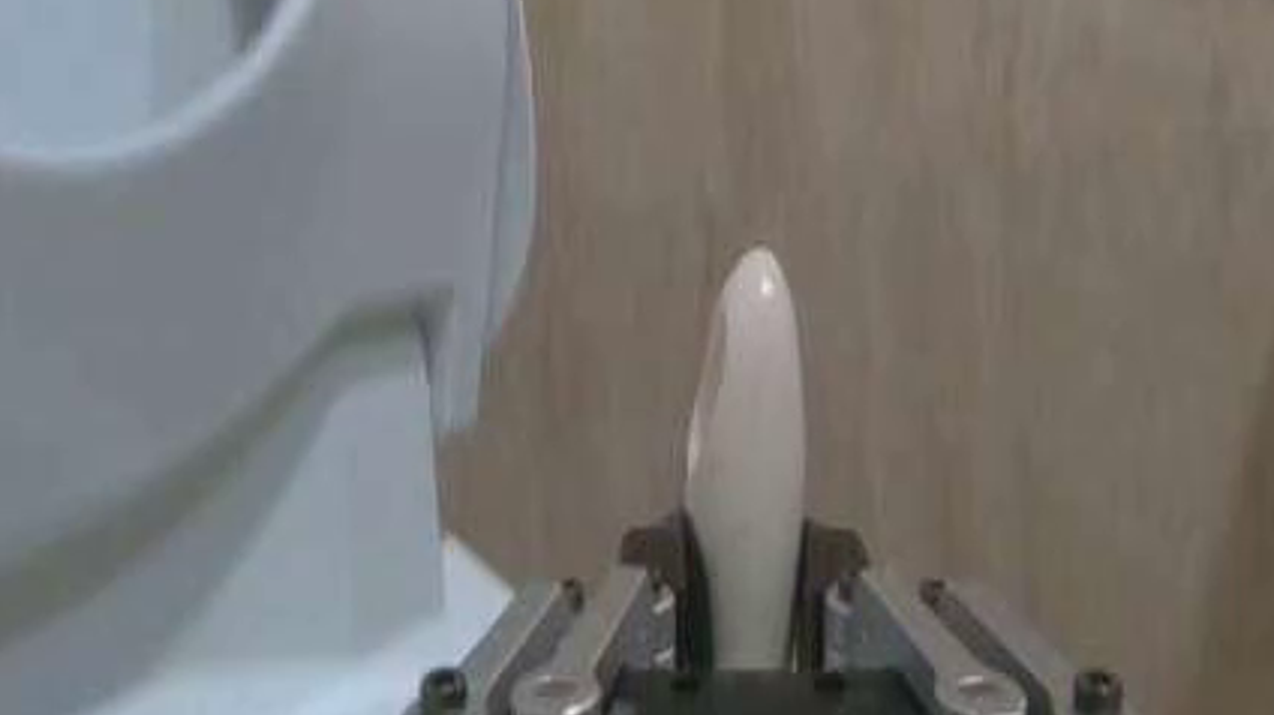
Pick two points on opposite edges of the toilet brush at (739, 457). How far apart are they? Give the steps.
Real size ≈ 2.4 cm
Edges: (687, 455), (807, 461)
Apparent size = √((807 - 687)² + (461 - 455)²) = 120 px
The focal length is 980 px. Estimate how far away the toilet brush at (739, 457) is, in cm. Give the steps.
Distance = focal length · real size / apparent size = 980 · 2.4 / 120 = 19.6 cm
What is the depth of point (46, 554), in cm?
22.1
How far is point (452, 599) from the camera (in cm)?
35.6
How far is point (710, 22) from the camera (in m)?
0.64
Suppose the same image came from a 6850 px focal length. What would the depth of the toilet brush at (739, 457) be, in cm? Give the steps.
Distance = focal length · real size / apparent size = 6850 · 2.4 / 120 = 137.0 cm
